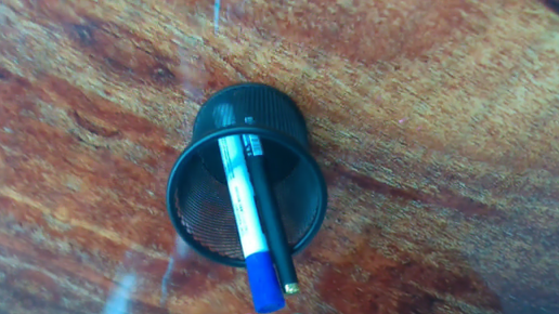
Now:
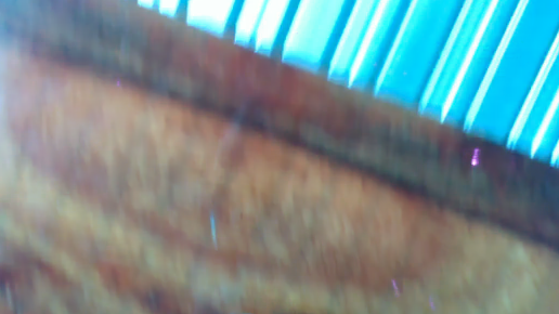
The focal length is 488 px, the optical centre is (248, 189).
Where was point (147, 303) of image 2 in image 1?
[80, 44]
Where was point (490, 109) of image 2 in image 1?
out of view
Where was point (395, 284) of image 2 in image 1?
[392, 60]
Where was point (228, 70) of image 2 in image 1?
out of view
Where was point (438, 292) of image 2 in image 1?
[441, 78]
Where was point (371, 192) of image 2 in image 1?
out of view
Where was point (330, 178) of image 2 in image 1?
out of view
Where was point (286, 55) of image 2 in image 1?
out of view
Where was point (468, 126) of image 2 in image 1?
out of view
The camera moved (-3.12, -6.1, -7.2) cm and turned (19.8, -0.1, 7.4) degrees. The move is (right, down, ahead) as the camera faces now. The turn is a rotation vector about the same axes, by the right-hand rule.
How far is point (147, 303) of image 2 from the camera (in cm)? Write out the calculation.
Same point in image 1: (80, 44)
Lens distortion: small
With the camera's turn undone = (80, 44) rotated by (-19.8, 0.1, -7.4) degrees = (80, 238)
Parallax in x = 80 - 147 = -67 px
Pixels from centre = 80 - 248 = -168 px
Depth = (focal length · move right - pixels from centre · move ahead) / parallax = (488 · (-3.12) - (-168) · (-7.2)) / (-67) = (-1522.56 - 1209.6) / (-67) = -2732.16 / (-67) = 40.8 cm
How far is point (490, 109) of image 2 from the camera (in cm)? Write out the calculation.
Same point in image 1: out of view, so can't triangulate
Depth ≈ 39.4 cm
